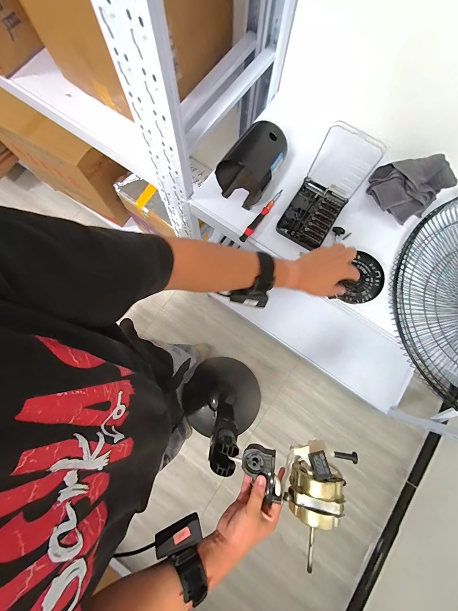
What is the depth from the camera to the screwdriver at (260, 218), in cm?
58.7
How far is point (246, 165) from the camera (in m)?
0.517
